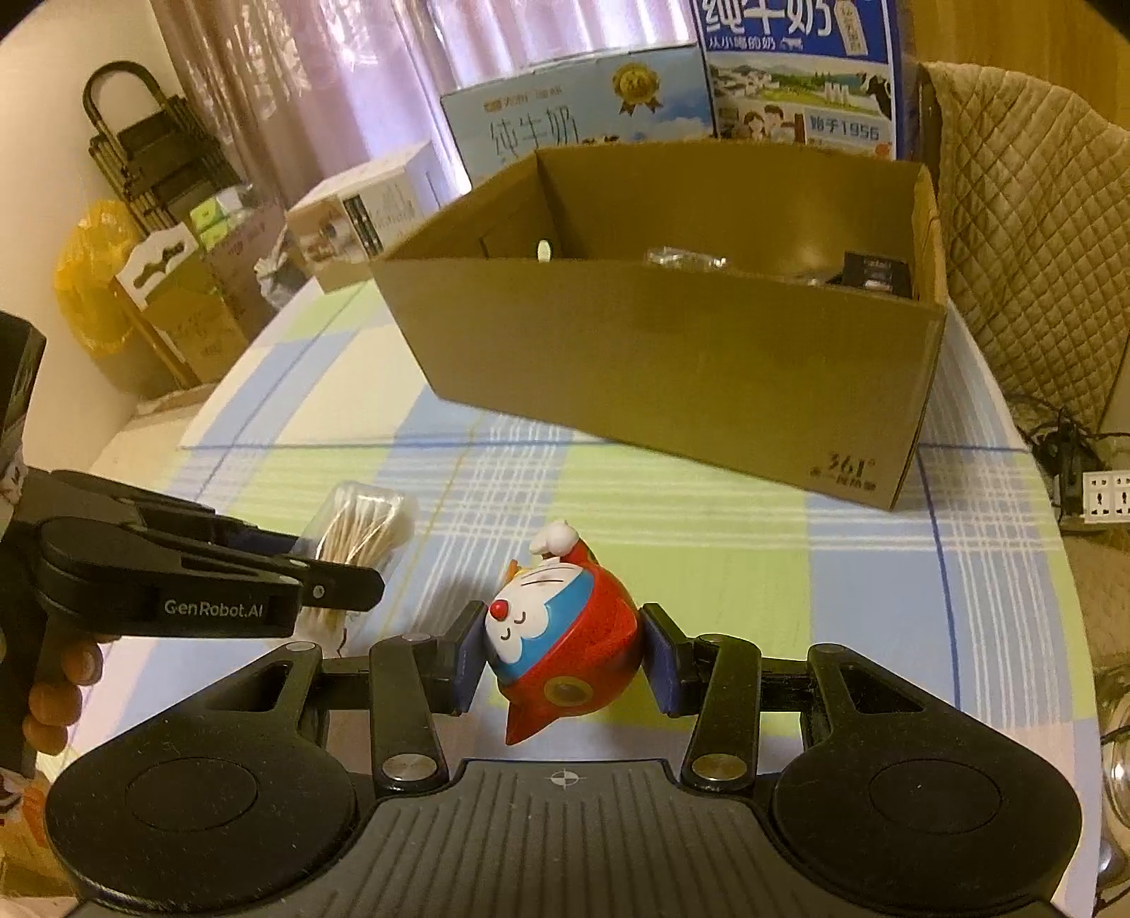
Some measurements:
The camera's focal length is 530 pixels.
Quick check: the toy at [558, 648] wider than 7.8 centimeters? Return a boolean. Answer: False
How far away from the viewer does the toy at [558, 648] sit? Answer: 11.5 centimeters
